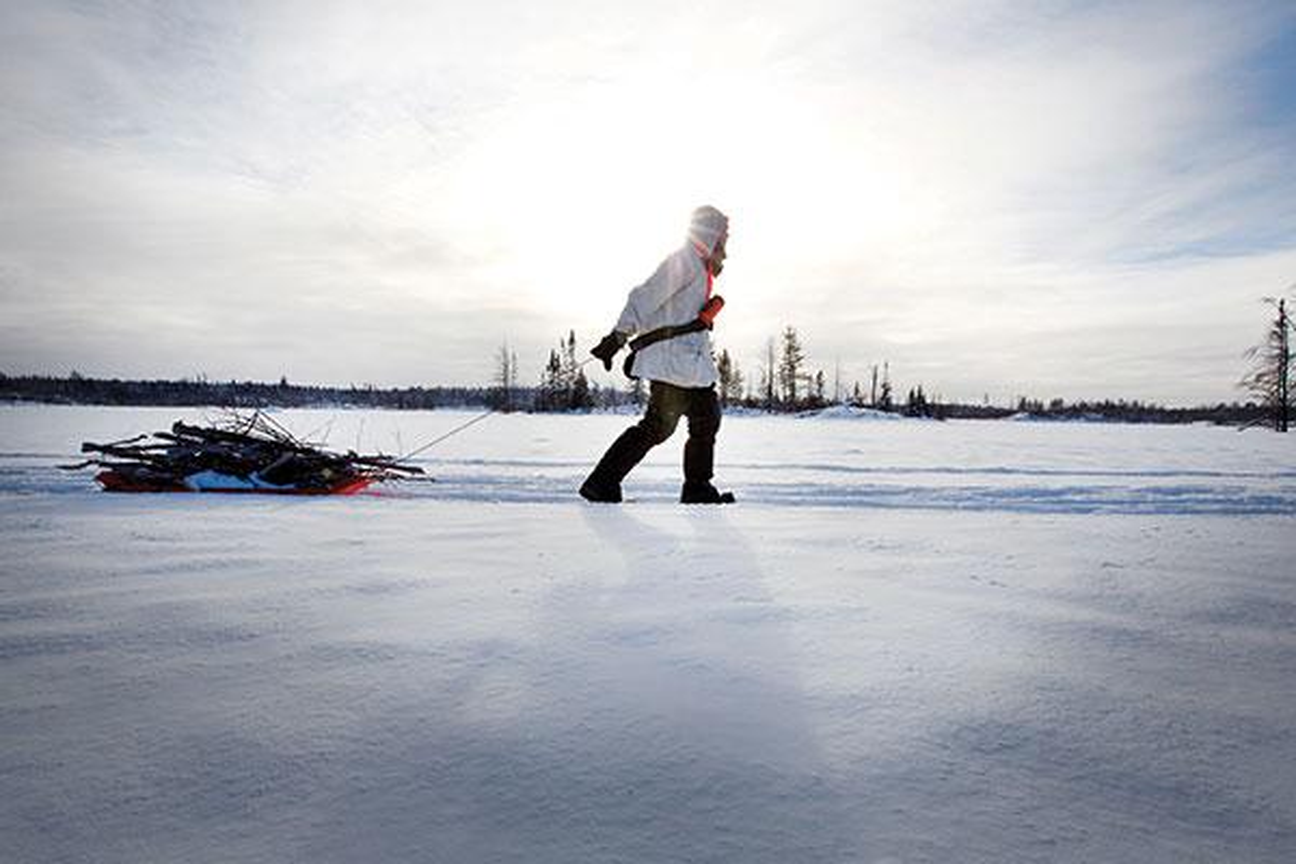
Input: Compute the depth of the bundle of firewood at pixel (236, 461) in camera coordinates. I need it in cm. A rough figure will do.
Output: About 434 centimeters.
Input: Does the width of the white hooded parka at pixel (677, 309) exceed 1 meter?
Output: no
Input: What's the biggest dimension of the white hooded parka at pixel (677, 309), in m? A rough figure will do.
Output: Roughly 1.04 meters.
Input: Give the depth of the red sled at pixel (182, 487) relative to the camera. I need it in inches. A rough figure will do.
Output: Looks like 161 inches.
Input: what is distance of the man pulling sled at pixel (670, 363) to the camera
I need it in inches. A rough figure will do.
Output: 165 inches, roughly.
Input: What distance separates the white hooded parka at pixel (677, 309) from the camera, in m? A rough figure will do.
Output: 4.25 meters.
